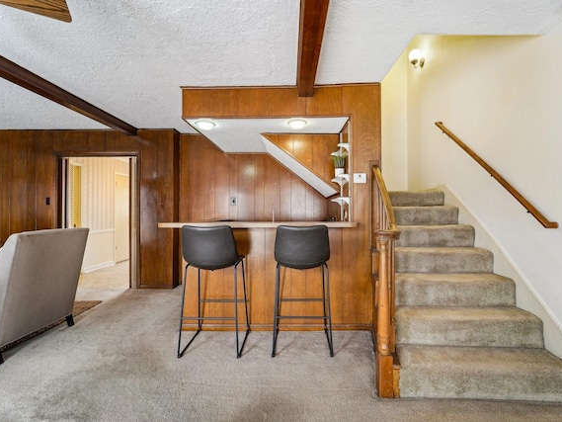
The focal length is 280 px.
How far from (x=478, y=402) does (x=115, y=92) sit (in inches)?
158

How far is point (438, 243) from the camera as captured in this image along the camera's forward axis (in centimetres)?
263

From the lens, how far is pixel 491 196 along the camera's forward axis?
2.41 m

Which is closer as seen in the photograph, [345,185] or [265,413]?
[265,413]

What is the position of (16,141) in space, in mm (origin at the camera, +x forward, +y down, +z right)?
(4352, -1057, -4036)

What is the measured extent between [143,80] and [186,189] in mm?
2184

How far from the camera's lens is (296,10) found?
164 cm

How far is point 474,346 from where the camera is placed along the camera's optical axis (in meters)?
1.88

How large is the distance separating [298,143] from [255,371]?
256cm

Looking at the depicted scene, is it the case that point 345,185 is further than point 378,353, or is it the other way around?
point 345,185

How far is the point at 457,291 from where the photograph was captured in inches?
83.4

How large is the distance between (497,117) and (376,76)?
1.09 m

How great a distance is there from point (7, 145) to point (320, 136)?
4.75 m

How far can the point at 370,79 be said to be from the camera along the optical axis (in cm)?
255

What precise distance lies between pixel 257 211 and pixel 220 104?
2135 millimetres

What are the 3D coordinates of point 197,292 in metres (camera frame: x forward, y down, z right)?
(2.70, 0.78, -0.81)

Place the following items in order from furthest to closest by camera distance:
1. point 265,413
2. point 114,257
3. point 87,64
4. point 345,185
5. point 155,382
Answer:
point 114,257 → point 345,185 → point 87,64 → point 155,382 → point 265,413

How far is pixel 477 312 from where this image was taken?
1.97m

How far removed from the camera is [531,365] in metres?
1.66

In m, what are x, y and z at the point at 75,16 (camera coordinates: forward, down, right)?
(1.73, -1.19, -1.25)

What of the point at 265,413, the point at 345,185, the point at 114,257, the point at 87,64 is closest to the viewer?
the point at 265,413

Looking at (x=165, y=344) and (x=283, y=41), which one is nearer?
(x=283, y=41)

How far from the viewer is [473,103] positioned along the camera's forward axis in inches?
105
